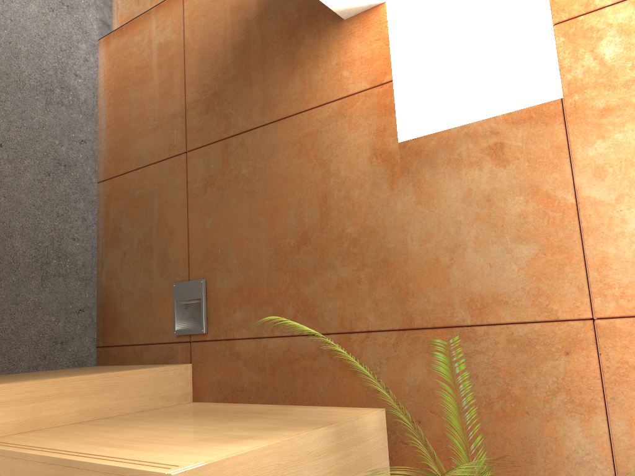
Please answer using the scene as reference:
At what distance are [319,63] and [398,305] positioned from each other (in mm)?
1113

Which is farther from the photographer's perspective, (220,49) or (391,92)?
(220,49)

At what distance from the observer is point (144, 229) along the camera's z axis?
3.00 meters

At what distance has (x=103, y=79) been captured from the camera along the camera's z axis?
3386 millimetres

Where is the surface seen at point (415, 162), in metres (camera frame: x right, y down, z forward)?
(0.37, -0.29, 2.08)

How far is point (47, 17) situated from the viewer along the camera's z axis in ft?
10.5

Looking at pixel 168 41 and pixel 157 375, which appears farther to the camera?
pixel 168 41

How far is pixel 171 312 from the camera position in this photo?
280 cm

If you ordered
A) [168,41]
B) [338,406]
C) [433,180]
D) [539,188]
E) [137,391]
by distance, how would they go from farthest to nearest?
[168,41] → [137,391] → [338,406] → [433,180] → [539,188]

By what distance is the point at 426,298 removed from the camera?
1998mm

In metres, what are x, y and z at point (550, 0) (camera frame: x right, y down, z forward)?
(0.78, -0.80, 1.85)

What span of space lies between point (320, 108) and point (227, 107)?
1.87 feet

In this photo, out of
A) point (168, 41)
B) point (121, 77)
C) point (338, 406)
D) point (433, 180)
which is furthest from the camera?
point (121, 77)

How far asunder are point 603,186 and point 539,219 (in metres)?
0.21

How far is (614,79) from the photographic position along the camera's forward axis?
1708mm

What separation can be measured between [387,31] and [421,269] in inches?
38.3

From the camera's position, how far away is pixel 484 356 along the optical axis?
1.85m

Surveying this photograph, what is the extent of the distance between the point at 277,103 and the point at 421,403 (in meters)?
1.44

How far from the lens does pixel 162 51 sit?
3.07 metres

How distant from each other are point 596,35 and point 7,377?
267 cm

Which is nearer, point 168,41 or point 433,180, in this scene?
point 433,180

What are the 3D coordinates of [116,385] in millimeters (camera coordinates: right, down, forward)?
(-851, 626, 2326)

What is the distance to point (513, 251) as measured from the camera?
1.83m
